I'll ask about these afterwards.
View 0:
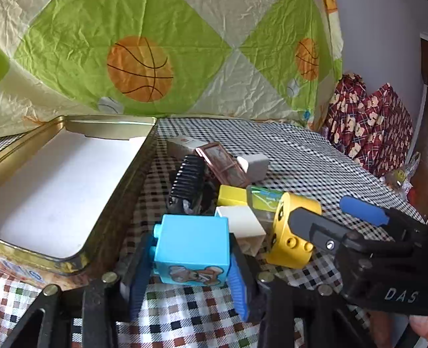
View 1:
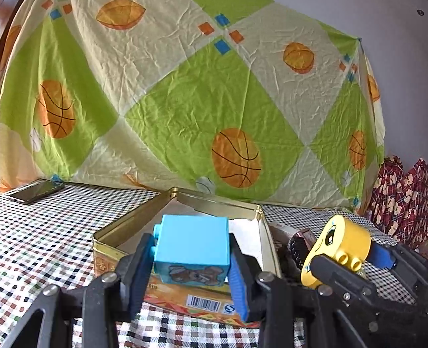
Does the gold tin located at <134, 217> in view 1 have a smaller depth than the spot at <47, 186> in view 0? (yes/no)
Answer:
no
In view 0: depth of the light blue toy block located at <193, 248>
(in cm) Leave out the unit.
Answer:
9.6
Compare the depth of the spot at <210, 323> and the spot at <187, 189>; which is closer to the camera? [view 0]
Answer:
spot at <210, 323>
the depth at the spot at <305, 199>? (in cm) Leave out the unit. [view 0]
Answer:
15.5
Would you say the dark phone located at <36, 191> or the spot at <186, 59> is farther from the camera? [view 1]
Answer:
spot at <186, 59>
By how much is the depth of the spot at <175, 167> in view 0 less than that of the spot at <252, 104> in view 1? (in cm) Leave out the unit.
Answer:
24.8
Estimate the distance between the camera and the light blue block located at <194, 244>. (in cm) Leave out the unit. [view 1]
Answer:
9.9
